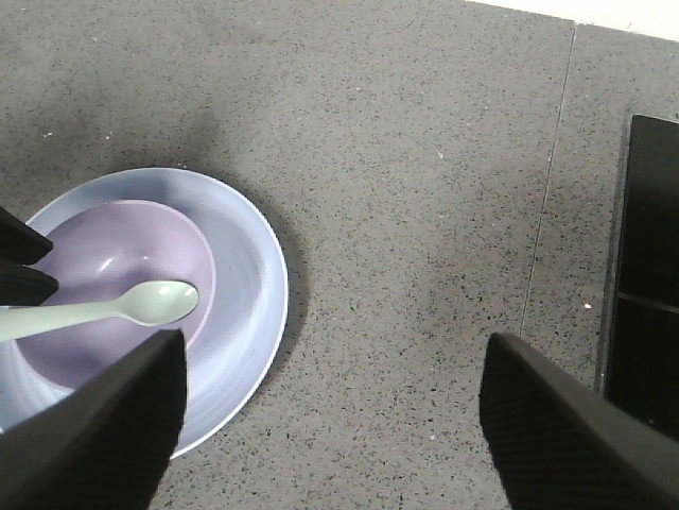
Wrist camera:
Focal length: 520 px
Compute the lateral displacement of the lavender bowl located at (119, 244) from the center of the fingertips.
That's 17.1 centimetres to the left.

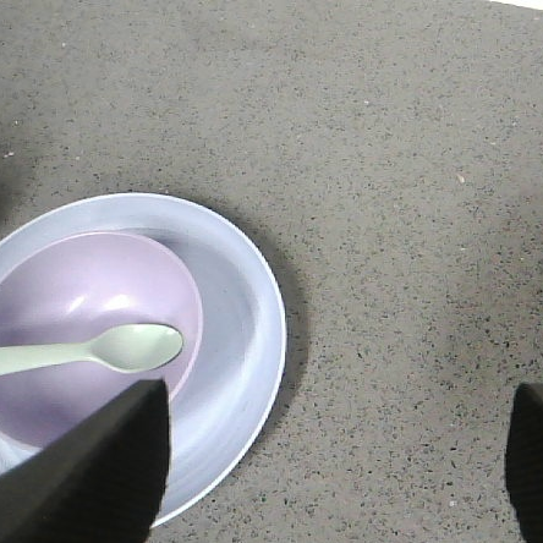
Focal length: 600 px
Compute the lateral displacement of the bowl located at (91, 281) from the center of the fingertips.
That's 17.2 centimetres to the left.

